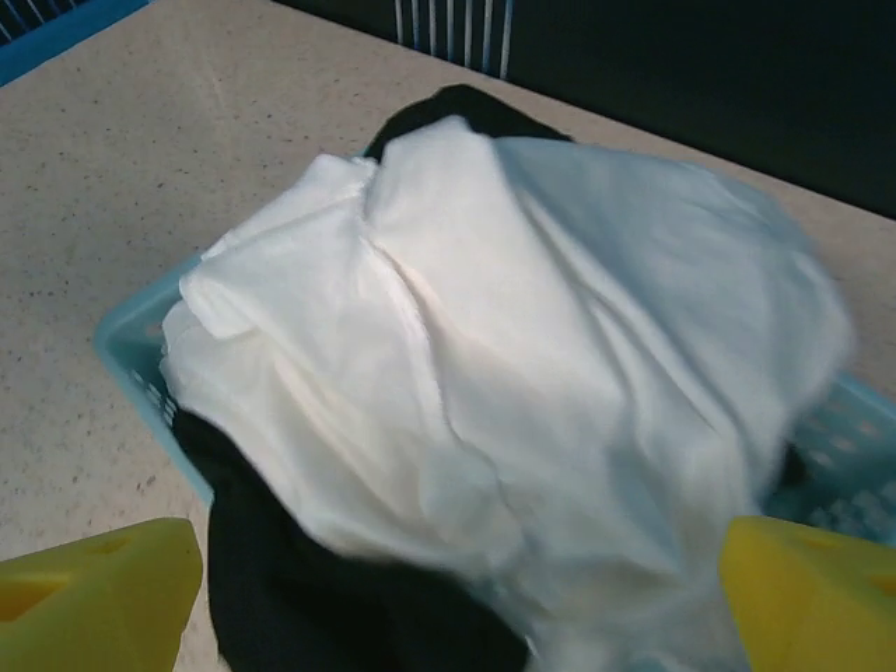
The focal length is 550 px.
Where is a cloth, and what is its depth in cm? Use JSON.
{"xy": [514, 364], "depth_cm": 15.5}
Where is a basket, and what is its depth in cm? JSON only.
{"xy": [844, 440], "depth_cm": 22.2}
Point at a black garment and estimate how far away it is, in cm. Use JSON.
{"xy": [294, 608], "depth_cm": 16.8}
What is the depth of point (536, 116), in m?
0.440
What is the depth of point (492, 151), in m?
0.149
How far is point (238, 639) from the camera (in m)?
0.169
